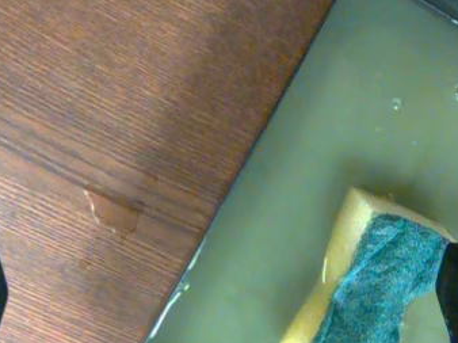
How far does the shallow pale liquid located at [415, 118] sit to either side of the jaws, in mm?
Right: 99 millimetres.

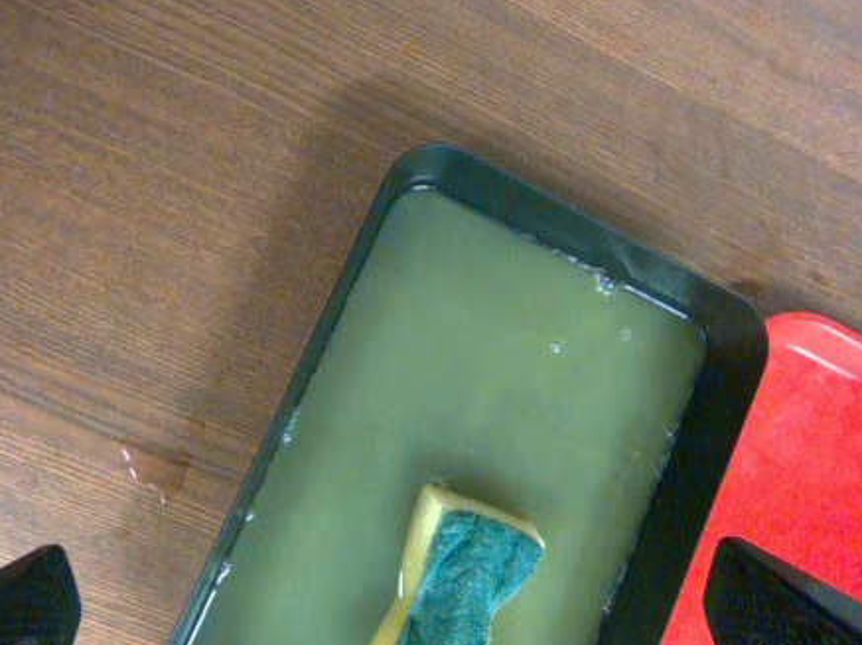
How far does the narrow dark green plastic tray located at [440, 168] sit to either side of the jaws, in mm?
Right: 19 millimetres.

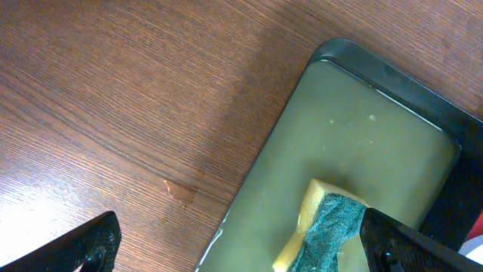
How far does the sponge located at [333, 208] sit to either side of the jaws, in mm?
Right: 77 millimetres.

